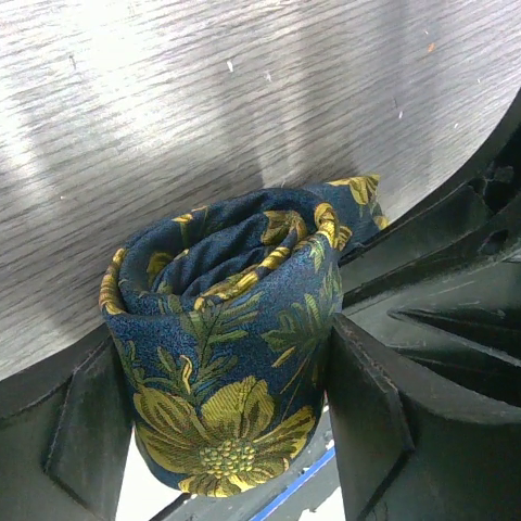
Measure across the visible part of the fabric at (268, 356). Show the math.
Physical size ≈ 7.6 cm
Edge pixels: (227, 201), (295, 456)
Size in pixels = √((295 - 227)² + (456 - 201)²) = 264 px
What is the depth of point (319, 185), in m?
0.178
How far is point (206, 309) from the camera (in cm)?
9.7
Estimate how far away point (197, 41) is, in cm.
13.4
